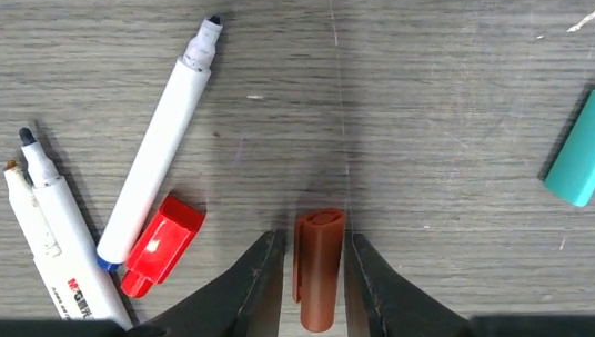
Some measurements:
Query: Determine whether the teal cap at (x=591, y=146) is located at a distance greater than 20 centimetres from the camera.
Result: no
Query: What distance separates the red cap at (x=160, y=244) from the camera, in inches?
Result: 5.5
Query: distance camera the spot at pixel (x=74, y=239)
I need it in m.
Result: 0.146
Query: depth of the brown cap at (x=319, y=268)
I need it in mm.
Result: 142
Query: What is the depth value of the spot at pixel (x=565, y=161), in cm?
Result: 12.8
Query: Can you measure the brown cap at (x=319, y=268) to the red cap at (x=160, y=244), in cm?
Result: 4.7
